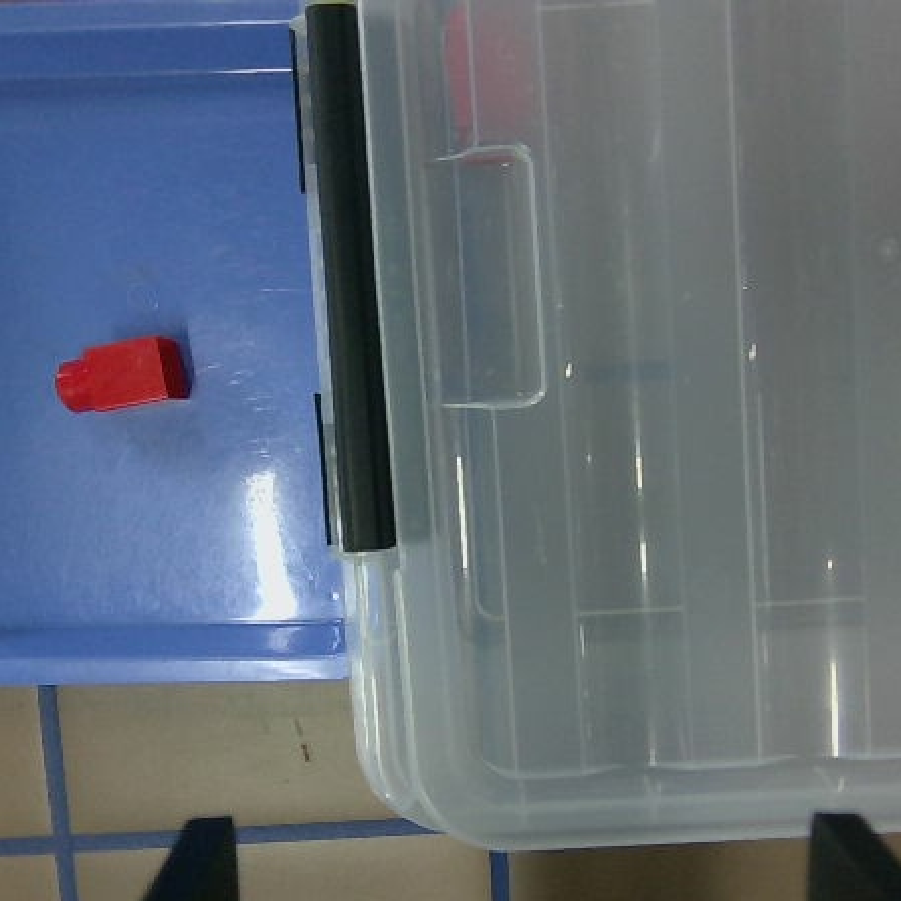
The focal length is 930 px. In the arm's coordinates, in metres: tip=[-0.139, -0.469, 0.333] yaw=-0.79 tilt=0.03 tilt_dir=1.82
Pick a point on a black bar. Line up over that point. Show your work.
Black bar: pixel (366, 520)
Where the gripper would land: (495, 540)
Gap right in the picture ~ -0.045 m
Gap up in the picture ~ 0.034 m
Picture right, in the arm's axes = (cos(yaw), sin(yaw)) = (cos(-0.79), sin(-0.79)) = (0.704, -0.710)
Picture up, in the arm's axes = (-sin(yaw), cos(yaw)) = (0.710, 0.704)
Move = gap right * picture right + gap up * picture up = -0.045 * (0.704, -0.710) + 0.034 * (0.710, 0.704) = (-0.008, 0.056) m
Goal = tip + move = (-0.139, -0.469) + (-0.008, 0.056) = (-0.147, -0.413) m
Distance to move = sqrt((-0.008)**2 + 0.056**2) = 0.057 m
Lined up before the move (within 0.02 m)? 0.057 >= 0.02, so no
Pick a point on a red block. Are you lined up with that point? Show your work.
Red block: pixel (134, 372)
Where the gripper would land: (495, 540)
Gap right in the picture ~ -0.176 m
Gap up in the picture ~ 0.088 m
Picture right, in the arm's axes = (cos(yaw), sin(yaw)) = (cos(-0.79), sin(-0.79)) = (0.704, -0.710)
Picture up, in the arm's axes = (-sin(yaw), cos(yaw)) = (0.710, 0.704)
Move = gap right * picture right + gap up * picture up = -0.176 * (0.704, -0.710) + 0.088 * (0.710, 0.704) = (-0.061, 0.187) m
Goal = tip + move = (-0.139, -0.469) + (-0.061, 0.187) = (-0.200, -0.282) m
Distance to move = sqrt((-0.061)**2 + 0.187**2) = 0.197 m
Lined up (within 0.02 m)? 0.197 >= 0.02, so no
